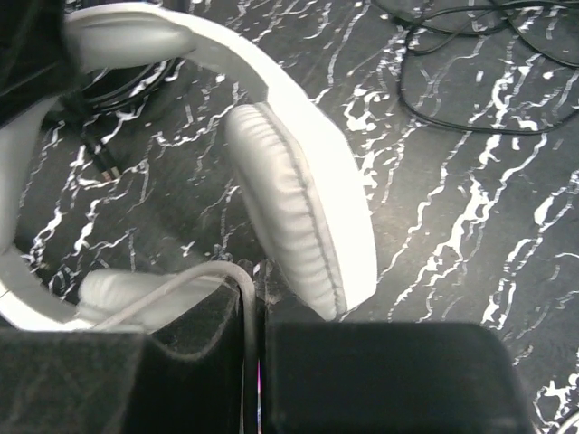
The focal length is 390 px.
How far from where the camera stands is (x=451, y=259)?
0.356 m

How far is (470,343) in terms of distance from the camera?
0.110 feet

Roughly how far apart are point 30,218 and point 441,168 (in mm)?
396

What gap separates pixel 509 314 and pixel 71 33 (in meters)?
0.385

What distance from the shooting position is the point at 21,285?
18.4 centimetres

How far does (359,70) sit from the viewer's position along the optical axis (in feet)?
1.200

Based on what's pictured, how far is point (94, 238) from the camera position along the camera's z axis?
37.1cm

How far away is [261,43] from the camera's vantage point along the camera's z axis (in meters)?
0.371

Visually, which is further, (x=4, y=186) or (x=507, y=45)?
(x=507, y=45)

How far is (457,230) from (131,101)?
32.4 centimetres

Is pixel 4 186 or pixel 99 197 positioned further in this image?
pixel 99 197

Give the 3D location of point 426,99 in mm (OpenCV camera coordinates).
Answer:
(125, -107, 362)

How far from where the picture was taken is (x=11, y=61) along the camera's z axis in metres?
0.132

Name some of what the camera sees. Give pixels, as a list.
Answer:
- loose black cord (488, 130)

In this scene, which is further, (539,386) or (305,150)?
(539,386)

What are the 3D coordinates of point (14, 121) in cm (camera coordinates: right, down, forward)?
(-12.9, -4.5, 17.8)

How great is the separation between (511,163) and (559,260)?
9.6 cm

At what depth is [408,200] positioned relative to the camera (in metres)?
0.360
